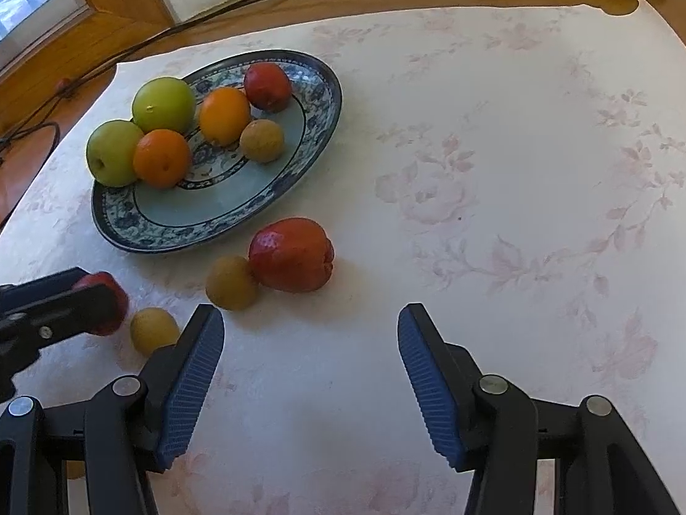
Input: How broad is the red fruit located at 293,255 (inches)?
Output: 1.4 in.
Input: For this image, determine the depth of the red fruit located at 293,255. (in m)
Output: 0.144 m.
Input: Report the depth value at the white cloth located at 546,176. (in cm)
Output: 15.7 cm.
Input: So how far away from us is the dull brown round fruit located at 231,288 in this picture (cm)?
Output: 15.4 cm.
